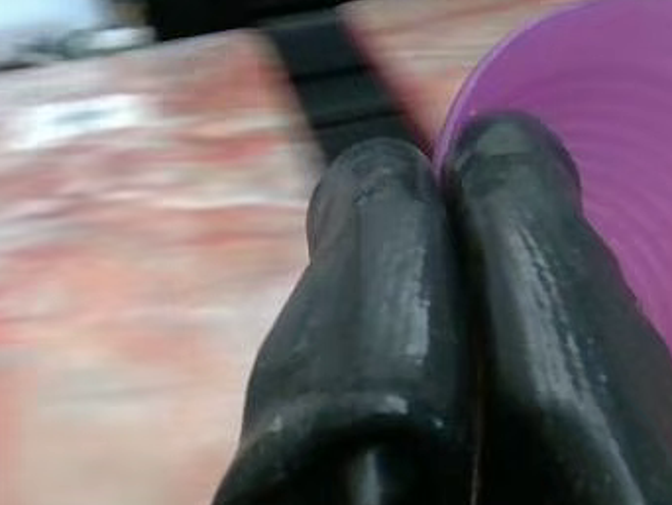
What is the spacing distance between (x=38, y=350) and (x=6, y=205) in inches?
6.99

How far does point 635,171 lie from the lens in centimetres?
13.1

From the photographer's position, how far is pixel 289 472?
0.073 m

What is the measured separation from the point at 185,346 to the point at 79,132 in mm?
321

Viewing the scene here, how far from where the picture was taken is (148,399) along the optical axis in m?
0.304

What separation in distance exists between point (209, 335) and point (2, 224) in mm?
194

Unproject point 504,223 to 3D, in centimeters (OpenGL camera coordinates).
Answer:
(1.6, 0.3, -7.4)

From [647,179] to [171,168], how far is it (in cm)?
41.5

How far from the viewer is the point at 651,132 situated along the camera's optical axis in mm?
128

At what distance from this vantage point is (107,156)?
0.547m

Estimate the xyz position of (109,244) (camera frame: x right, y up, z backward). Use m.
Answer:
(-0.117, 0.005, -0.425)

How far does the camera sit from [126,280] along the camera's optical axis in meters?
0.390

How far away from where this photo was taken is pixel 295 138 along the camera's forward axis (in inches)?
21.09

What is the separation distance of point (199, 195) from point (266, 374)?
0.393 meters

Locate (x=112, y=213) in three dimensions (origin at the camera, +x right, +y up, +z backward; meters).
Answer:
(-0.125, 0.023, -0.460)

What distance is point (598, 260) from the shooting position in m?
0.072

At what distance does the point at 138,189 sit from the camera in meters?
0.487

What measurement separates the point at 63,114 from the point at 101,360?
1.218ft
